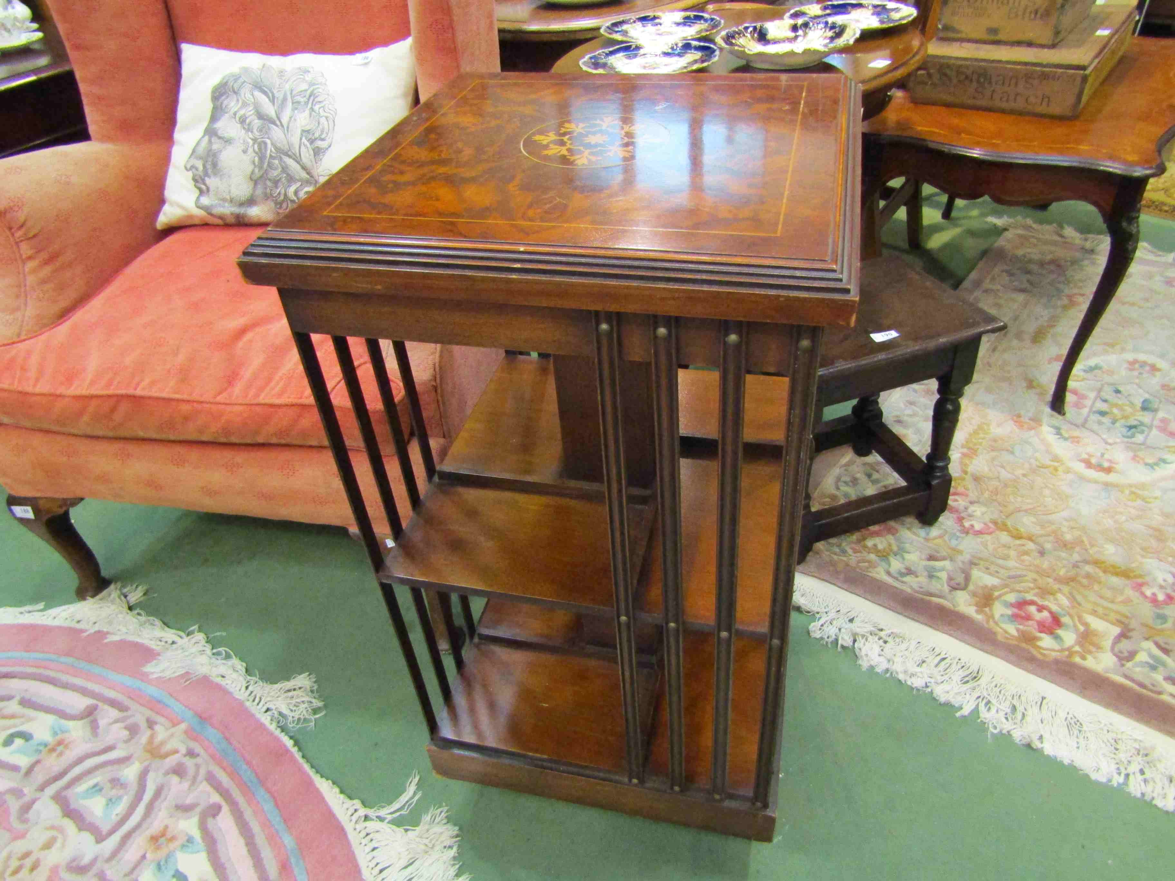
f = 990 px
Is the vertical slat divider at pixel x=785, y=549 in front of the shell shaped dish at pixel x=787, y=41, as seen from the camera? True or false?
True.
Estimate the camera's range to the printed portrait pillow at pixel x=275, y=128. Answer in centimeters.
156.4 cm.
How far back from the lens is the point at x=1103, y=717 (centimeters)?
131.9 cm.
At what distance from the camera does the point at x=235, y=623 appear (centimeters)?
158.2 cm.
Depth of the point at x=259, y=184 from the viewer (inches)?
63.4 in.
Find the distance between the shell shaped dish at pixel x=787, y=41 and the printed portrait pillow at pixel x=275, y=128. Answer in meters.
0.833 m.
